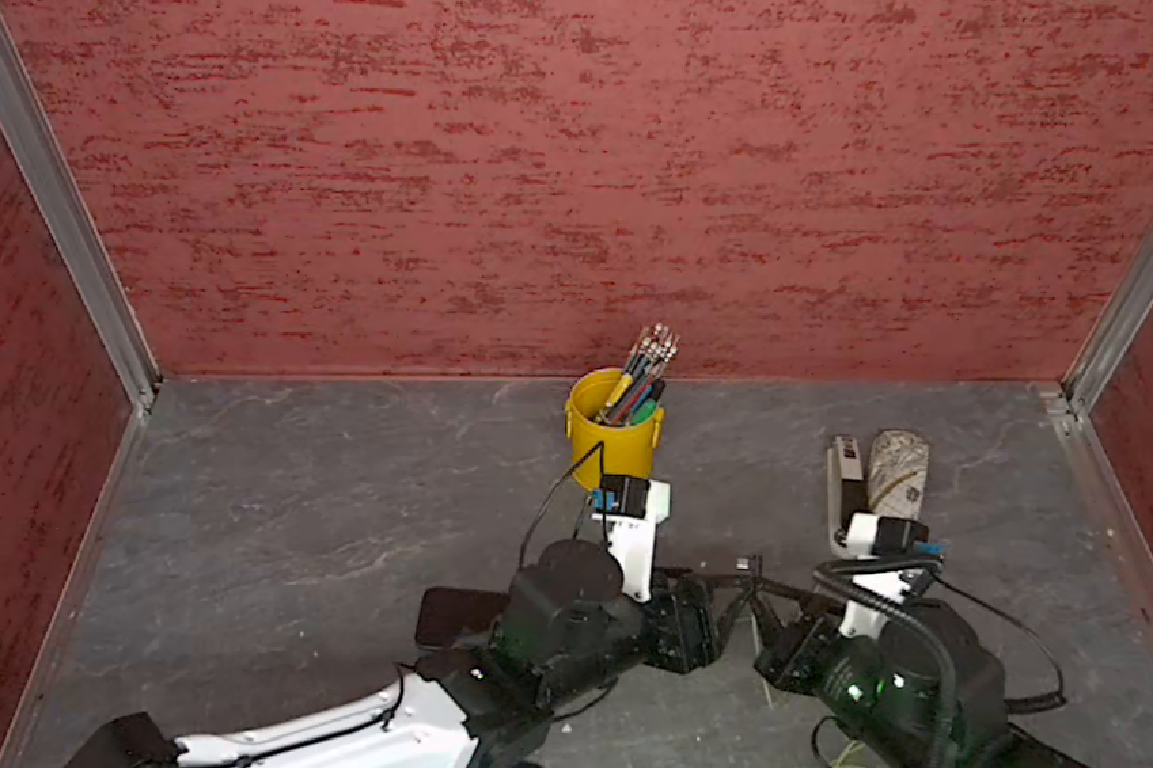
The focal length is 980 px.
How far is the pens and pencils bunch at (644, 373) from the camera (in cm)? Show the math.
Endpoints: (623, 422), (666, 324)
Real span ≈ 11.5 cm
Span in pixels = √((666 − 623)² + (422 − 324)²) = 107 px
Depth = focal length × real span / span in pixels = 980 × 11.5 / 107 = 105.3 cm
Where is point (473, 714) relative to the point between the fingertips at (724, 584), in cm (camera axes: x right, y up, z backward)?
-18.5, -5.9, 19.3
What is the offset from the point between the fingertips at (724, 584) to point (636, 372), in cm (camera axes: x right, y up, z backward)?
-5.6, 19.8, -24.3
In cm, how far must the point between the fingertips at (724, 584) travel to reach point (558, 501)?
36.4
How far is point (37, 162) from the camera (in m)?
0.999
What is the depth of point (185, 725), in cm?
94.5
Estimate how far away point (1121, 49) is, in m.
0.939
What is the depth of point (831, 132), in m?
0.992
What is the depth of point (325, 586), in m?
1.047
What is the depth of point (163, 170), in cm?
104.6
